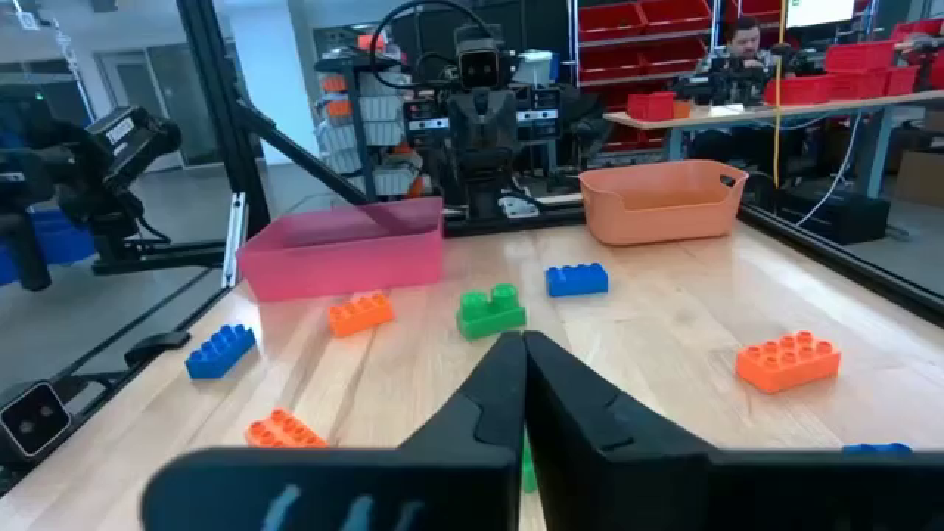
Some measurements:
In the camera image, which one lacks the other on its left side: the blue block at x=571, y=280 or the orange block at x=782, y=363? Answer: The blue block.
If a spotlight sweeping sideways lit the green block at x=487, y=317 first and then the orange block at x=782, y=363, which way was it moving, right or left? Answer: Right.
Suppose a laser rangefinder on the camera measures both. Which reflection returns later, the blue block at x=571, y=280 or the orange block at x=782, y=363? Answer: The blue block.
